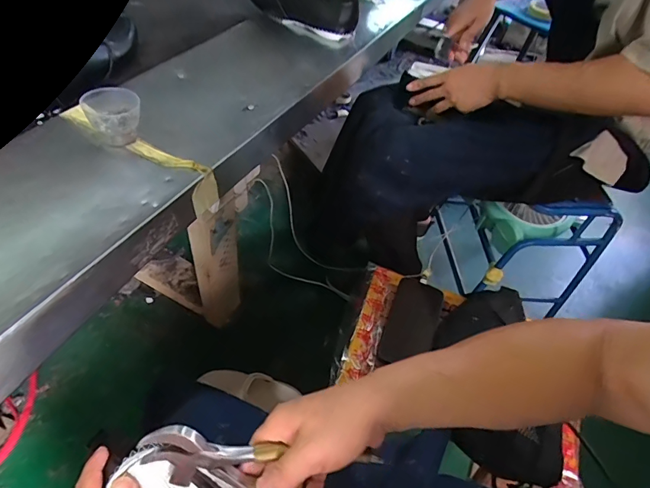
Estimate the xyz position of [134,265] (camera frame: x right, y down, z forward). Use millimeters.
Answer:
(-206, 23, 448)

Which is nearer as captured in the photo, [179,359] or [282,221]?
[179,359]

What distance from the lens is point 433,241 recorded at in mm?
1259

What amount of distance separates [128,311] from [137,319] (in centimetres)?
4.9

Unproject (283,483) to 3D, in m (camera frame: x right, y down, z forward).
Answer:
(-0.032, 0.185, 0.320)

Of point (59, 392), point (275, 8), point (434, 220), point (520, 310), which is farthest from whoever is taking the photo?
point (434, 220)

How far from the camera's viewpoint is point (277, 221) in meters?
1.34

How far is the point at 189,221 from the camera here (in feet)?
1.67

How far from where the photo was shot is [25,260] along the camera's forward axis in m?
0.40

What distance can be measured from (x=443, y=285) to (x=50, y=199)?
1155mm

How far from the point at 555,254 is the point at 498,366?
0.98 m

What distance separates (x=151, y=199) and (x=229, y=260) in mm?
484

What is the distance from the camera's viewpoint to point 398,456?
1.446 ft

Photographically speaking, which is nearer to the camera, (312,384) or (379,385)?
(379,385)

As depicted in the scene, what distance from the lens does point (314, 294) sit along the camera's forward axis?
1159mm

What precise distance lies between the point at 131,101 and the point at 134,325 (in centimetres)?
73.3

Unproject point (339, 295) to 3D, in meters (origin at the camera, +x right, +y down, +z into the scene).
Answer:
(0.042, 0.147, 1.191)

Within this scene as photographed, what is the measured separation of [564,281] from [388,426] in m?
1.13

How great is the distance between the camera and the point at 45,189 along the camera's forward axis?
1.529 feet

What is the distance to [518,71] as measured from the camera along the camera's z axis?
2.140 feet

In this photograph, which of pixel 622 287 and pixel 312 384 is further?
pixel 622 287

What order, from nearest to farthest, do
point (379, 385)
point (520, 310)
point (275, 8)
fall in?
point (379, 385), point (520, 310), point (275, 8)

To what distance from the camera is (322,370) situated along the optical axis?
1047 millimetres
